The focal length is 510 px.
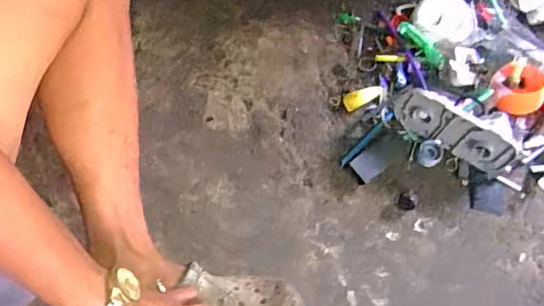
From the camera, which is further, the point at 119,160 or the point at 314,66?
the point at 314,66

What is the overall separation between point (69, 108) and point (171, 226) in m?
0.270

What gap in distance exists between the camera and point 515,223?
2.419 ft

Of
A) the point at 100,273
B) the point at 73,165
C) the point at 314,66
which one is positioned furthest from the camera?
the point at 314,66

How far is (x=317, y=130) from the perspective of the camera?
0.795m

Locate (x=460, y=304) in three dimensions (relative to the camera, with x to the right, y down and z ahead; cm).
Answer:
(25.3, 20.4, 69.0)

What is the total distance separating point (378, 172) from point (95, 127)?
0.408 meters

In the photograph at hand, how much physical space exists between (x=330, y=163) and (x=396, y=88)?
16.6 cm

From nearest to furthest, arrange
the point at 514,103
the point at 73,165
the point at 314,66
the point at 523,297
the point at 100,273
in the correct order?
1. the point at 100,273
2. the point at 73,165
3. the point at 523,297
4. the point at 514,103
5. the point at 314,66

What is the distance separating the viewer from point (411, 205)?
74.4cm

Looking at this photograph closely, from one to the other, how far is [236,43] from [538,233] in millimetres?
541

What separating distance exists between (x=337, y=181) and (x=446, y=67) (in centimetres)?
24.7

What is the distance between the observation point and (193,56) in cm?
84.7

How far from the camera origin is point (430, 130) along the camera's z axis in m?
0.763

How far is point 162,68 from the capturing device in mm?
837

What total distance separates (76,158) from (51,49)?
0.393ft

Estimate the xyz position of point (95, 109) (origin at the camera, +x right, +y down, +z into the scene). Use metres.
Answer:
(-0.180, -0.045, 0.522)

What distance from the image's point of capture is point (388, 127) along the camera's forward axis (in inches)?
30.99

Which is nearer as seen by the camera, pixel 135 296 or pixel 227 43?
pixel 135 296

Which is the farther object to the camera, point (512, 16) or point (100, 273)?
point (512, 16)

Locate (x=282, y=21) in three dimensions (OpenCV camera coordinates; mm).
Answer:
(17, -226, 887)

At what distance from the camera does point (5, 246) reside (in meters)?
0.386

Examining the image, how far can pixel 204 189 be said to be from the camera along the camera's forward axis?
75.2 cm
